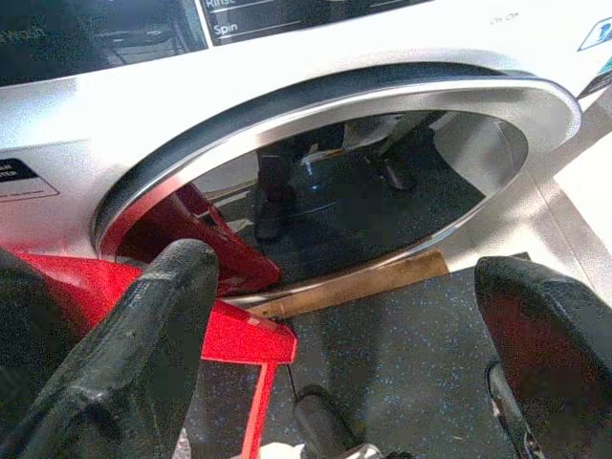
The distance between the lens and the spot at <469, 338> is 651 mm.
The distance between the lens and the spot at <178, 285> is 72 mm.
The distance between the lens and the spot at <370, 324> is 668 mm.
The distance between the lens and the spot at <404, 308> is 675 mm.
